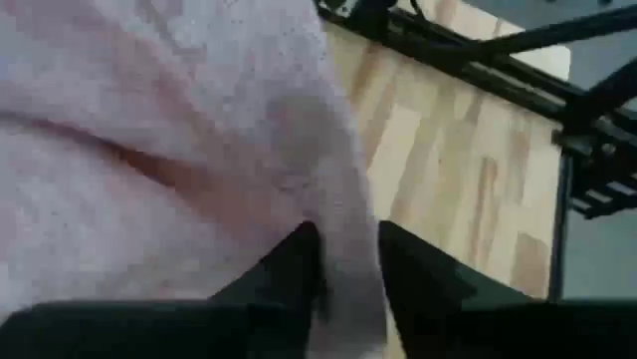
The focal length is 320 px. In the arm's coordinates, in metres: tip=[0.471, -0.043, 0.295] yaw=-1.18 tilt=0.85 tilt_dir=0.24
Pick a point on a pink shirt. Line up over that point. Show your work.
Pink shirt: at (342, 229)
Going straight down, the gripper lands at: (350, 238)
Error right in the picture ≈ -0.007 m
Error up in the picture ≈ -0.003 m
Picture right, in the arm's axes = (cos(yaw), sin(yaw)) = (cos(-1.18), sin(-1.18)) = (0.381, -0.925)
Picture up, in the arm's axes = (-sin(yaw), cos(yaw)) = (0.925, 0.381)
Move = error right × picture right + error up × picture up = -0.007 × (0.381, -0.925) + (-0.003) × (0.925, 0.381) = (-0.005, 0.005) m
Goal = tip + move = (0.471, -0.043) + (-0.005, 0.005) = (0.466, -0.038) m
Distance to move = √((-0.005)² + 0.005²) = 0.007 m
Lined up already (within 0.02 m)? 0.007 < 0.02, so yes
